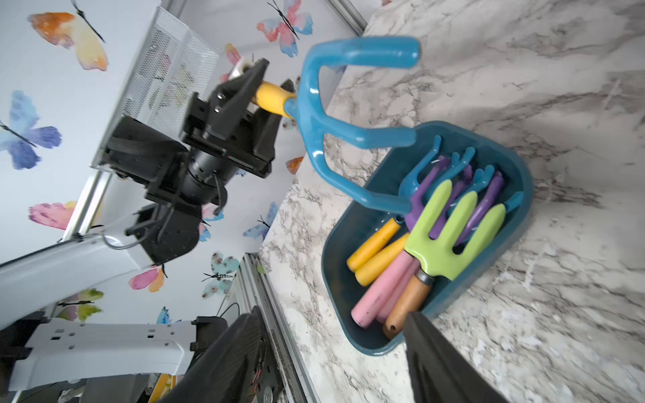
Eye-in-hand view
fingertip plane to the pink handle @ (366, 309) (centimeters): 13
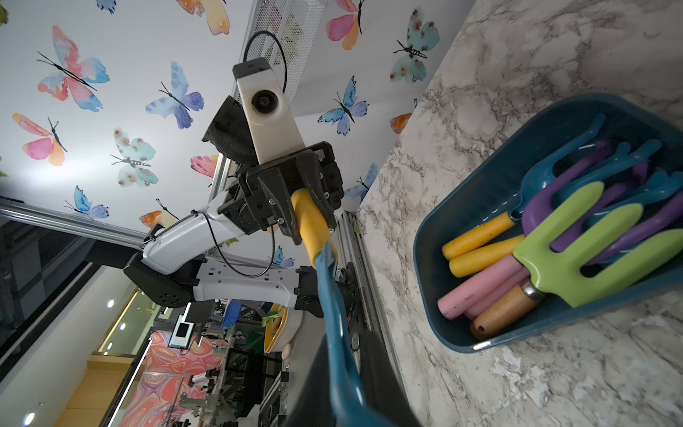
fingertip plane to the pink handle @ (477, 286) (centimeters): 14
